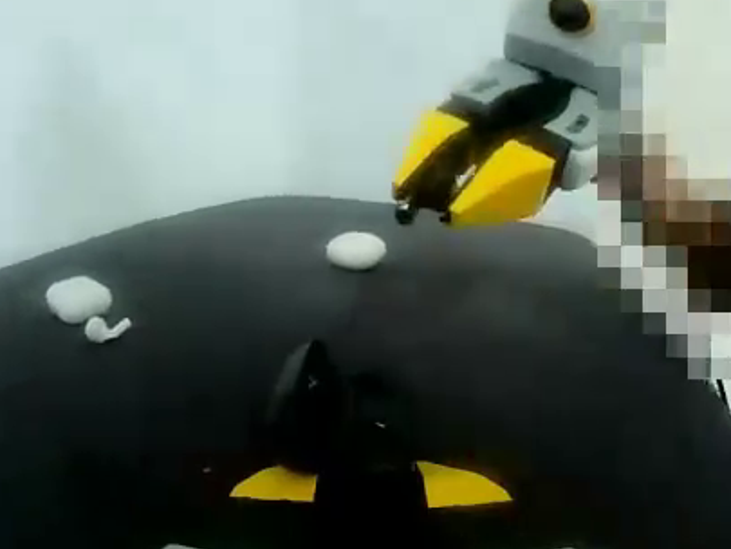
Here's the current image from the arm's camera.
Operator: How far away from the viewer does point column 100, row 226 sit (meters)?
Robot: 0.463 m, roughly.
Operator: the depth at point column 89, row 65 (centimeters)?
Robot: About 36.4 cm.
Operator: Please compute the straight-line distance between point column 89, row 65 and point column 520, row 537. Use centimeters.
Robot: They're about 61.7 cm apart.
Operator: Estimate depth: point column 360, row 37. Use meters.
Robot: The camera is 0.723 m from point column 360, row 37.
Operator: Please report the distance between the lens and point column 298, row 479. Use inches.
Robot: Looks like 3.2 in.
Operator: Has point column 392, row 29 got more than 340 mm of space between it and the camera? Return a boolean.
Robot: true
